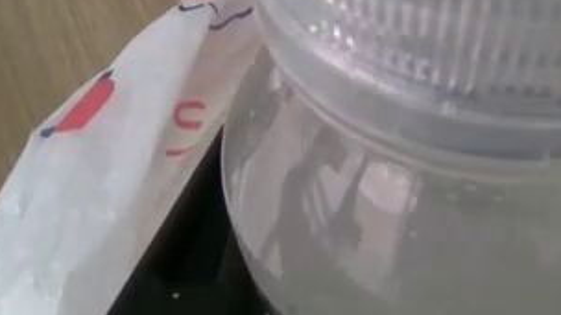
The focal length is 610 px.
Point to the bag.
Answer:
(59, 258)

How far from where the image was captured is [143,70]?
0.606ft

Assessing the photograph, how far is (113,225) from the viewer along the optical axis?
0.519 ft

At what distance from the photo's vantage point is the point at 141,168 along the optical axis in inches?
6.54

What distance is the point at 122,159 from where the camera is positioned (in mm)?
170

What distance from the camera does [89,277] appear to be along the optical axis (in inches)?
5.99

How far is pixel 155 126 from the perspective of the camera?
0.173 meters

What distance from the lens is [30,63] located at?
311 mm

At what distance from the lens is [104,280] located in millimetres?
151

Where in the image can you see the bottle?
(465, 185)
